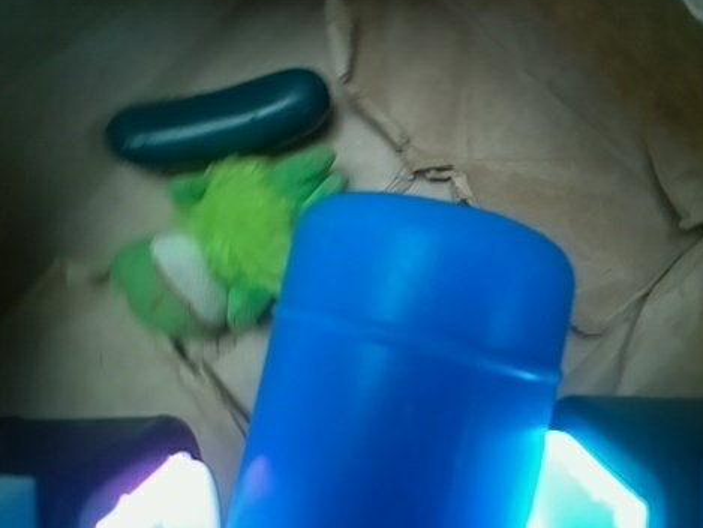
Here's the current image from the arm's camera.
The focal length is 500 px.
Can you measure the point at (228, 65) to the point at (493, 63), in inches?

About 3.5 in apart.

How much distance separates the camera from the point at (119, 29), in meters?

I'd say 0.152 m.

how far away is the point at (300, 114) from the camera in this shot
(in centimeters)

About 15.2 cm from the camera.

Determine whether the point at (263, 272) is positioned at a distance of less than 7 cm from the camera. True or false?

false

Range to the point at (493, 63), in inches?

I'd estimate 6.6 in.

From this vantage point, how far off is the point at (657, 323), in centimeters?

About 15.2 cm.

